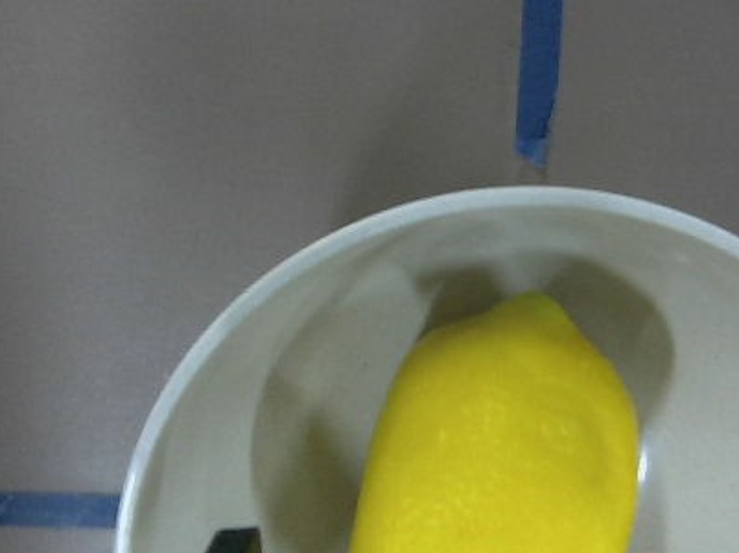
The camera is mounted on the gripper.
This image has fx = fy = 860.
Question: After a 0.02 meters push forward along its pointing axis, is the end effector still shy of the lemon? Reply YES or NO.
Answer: NO

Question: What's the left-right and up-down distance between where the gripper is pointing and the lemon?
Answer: left by 0.002 meters, then up by 0.010 meters

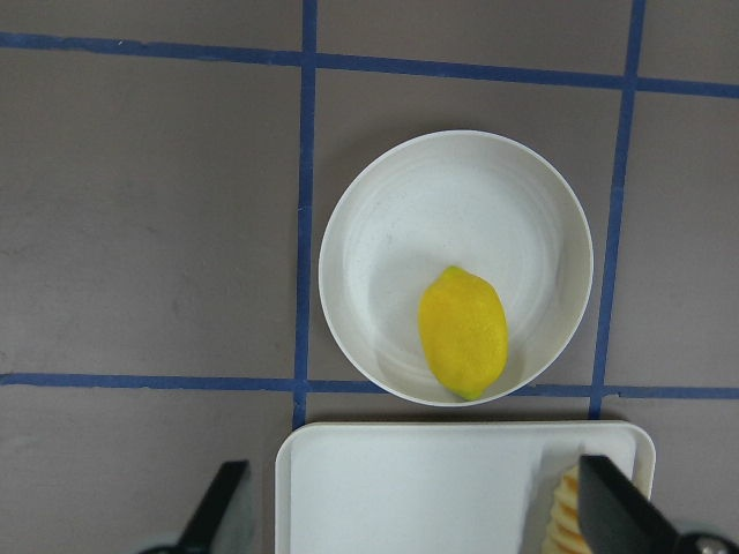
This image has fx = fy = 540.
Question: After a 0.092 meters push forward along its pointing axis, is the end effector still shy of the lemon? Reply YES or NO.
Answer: YES

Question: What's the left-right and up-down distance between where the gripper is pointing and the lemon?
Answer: right by 0.048 meters, then up by 0.001 meters

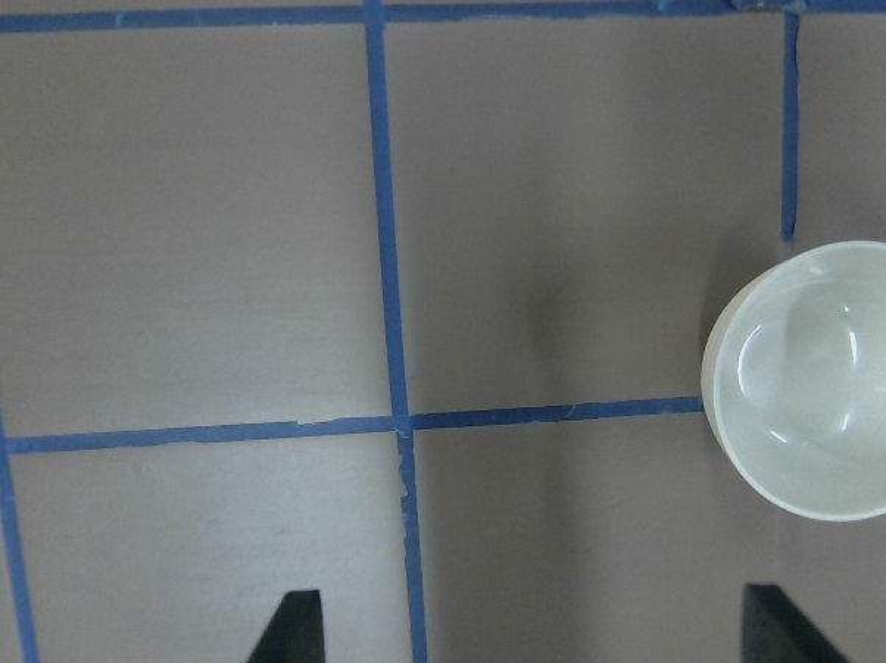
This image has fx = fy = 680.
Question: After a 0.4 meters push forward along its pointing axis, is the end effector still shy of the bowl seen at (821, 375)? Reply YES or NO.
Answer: NO

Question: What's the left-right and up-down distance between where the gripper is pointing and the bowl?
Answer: right by 0.202 meters, then up by 0.015 meters

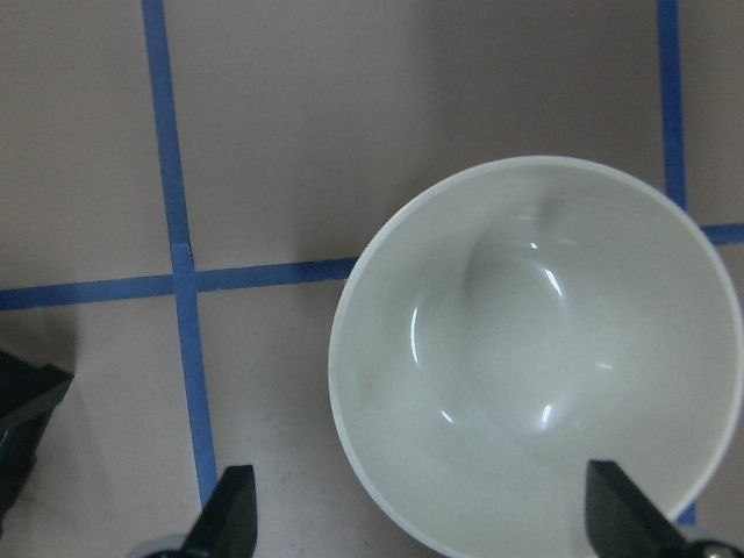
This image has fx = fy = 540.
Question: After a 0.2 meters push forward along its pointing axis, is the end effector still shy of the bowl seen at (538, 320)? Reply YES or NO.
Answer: NO

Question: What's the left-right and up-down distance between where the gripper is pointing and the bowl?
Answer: right by 0.066 meters, then up by 0.027 meters

